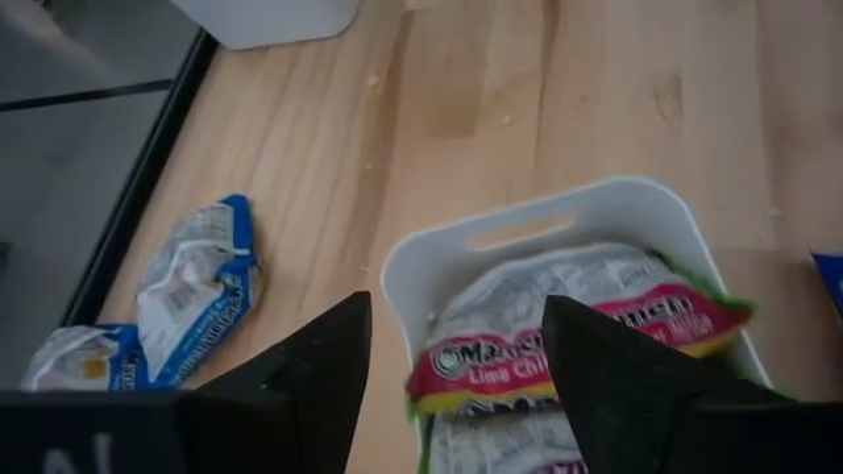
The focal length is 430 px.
Q: What advance is still needed to bring the fingertips level with the beef packet at pixel (88, 357)? Use a full sentence.
A: Along the gripper's pointing direction, the beef packet at pixel (88, 357) lies ahead of the fingertips by 7.0 inches.
Q: Which way should the end effector shift to line up with the beef packet at pixel (88, 357), left or right? Use a full sentence.
A: To center on the beef packet at pixel (88, 357), the arm must translate left.
Q: For the hand to aim right at the beef packet at pixel (88, 357), up or down according to its camera? Use a full sentence.
A: Judging by the wrist camera, the tool tip reaches alignment with the beef packet at pixel (88, 357) by moving down.
